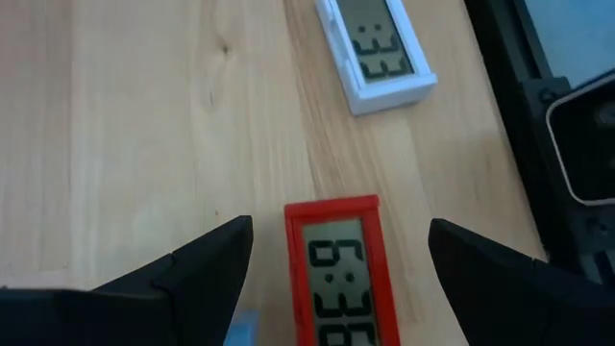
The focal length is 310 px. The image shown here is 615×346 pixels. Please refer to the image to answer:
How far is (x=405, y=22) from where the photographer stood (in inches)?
5.36

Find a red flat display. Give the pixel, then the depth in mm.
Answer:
(338,274), 110 mm

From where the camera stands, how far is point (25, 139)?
0.405 ft

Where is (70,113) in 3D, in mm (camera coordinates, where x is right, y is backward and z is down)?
(-99, -128, -26)

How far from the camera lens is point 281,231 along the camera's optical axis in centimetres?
12.4

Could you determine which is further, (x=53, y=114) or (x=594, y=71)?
(x=594, y=71)

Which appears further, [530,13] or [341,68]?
[530,13]

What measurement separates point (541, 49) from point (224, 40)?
154mm

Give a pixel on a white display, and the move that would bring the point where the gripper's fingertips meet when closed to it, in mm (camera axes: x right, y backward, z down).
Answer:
(379, 48), offset (19, -24, -74)

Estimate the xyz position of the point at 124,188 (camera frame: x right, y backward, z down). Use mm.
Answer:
(-74, -122, 5)

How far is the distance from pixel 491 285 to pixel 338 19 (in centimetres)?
11.6

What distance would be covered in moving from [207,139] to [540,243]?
0.490ft

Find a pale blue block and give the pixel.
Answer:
(240, 326)

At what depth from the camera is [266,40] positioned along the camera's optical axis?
14.4 cm

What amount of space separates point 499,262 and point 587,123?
8.4 centimetres

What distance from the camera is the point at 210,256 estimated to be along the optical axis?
7.5cm

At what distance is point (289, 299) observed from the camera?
0.386ft

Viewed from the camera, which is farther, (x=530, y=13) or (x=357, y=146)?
(x=530, y=13)

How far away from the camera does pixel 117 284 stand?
6.1 cm

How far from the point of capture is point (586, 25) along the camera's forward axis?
0.540 ft
